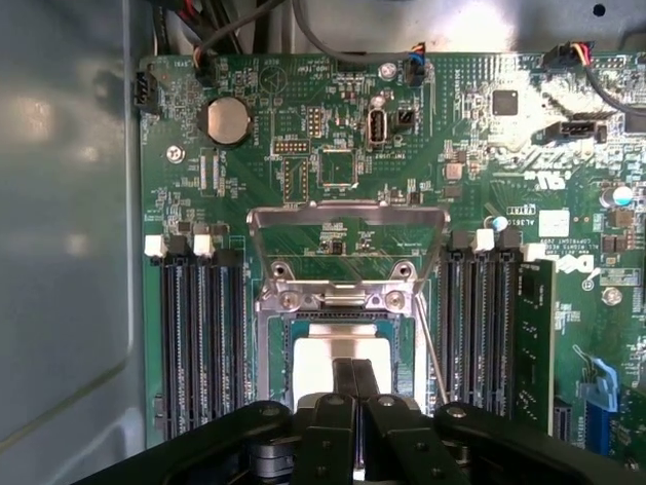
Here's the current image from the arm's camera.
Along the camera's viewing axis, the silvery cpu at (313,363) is 17.6 centimeters out.
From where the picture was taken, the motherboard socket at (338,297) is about 17.7 centimeters away.
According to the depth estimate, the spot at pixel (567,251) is 18.0 centimeters from the camera.
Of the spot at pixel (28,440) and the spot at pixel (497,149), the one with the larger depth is the spot at pixel (497,149).
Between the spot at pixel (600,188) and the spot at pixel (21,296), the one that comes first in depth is the spot at pixel (21,296).
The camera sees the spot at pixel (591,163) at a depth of 17.8 centimeters.
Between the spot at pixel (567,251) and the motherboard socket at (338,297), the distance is 10.5 centimeters.
